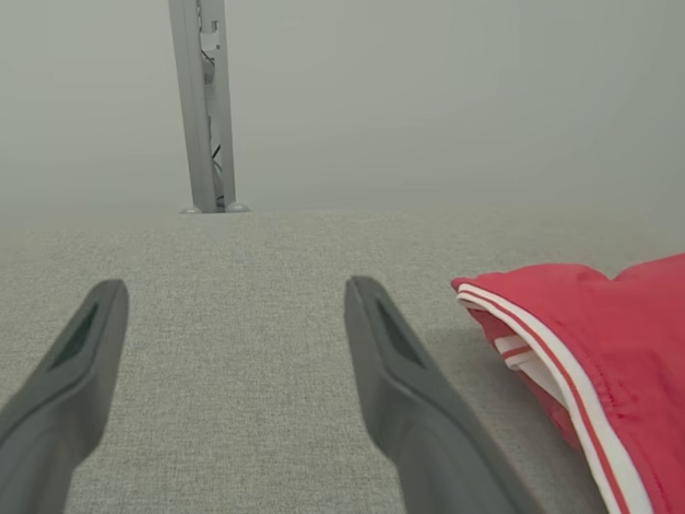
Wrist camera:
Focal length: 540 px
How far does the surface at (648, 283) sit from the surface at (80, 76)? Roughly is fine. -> 0.72 meters
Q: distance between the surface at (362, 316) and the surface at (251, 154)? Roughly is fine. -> 0.75 meters
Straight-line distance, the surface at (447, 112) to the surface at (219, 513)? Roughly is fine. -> 0.70 meters
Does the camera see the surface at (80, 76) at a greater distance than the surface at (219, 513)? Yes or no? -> yes
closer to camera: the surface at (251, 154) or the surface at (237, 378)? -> the surface at (237, 378)
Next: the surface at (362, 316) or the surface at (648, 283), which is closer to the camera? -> the surface at (362, 316)
